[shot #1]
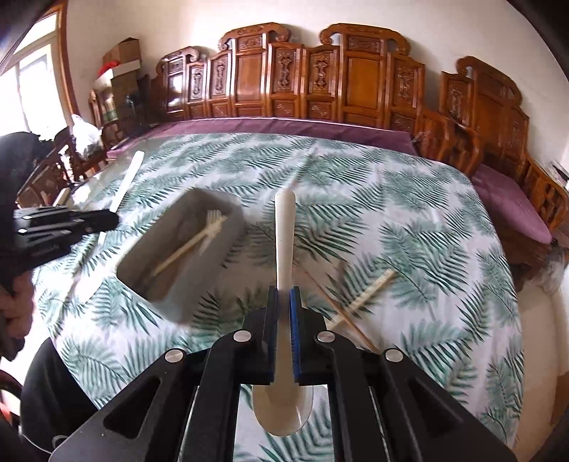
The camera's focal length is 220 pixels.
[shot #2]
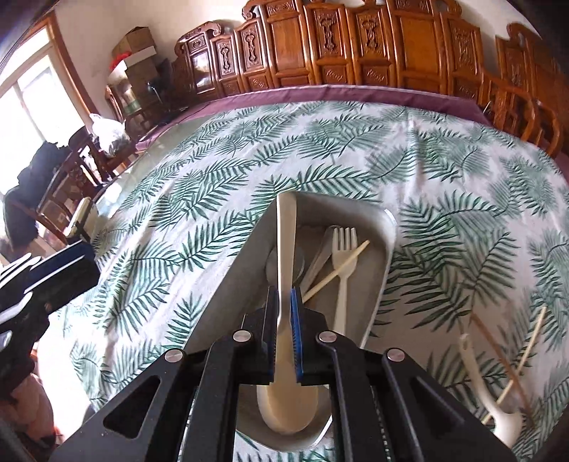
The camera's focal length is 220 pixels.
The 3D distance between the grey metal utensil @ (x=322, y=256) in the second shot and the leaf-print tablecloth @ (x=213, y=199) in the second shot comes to 21 cm.
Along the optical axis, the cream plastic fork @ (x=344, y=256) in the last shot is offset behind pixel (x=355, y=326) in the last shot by 3 cm.
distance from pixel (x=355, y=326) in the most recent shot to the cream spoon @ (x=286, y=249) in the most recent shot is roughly 10 cm
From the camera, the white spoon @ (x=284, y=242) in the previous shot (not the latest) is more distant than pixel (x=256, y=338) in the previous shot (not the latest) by 6 cm.
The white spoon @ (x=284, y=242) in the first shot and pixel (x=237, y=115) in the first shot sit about 145 cm from each other.
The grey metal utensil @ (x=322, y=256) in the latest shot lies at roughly 21 cm from the camera.
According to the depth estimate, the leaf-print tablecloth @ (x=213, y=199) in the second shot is 34 cm from the camera.
